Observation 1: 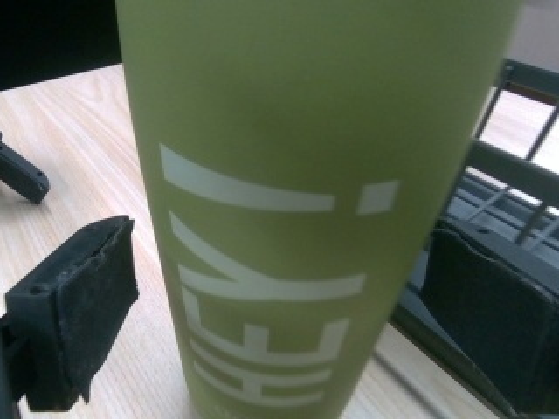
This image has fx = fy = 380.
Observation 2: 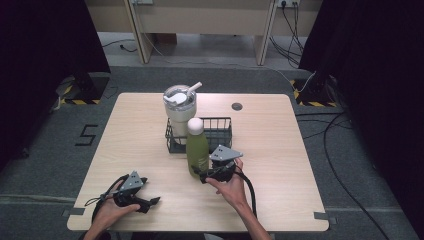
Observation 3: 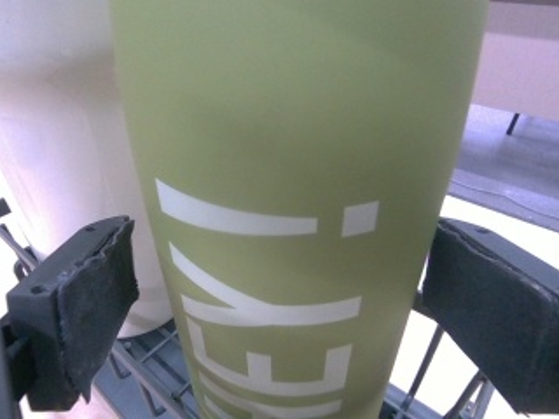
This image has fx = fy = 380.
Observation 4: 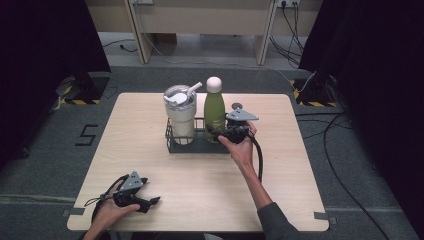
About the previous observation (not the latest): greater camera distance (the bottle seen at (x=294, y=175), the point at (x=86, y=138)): The point at (x=86, y=138).
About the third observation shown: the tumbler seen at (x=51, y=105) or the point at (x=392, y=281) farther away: The tumbler seen at (x=51, y=105).
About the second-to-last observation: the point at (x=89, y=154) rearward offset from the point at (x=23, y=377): 3 inches.
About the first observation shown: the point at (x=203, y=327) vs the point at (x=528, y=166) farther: The point at (x=528, y=166).
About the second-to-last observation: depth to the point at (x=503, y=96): 56 inches.
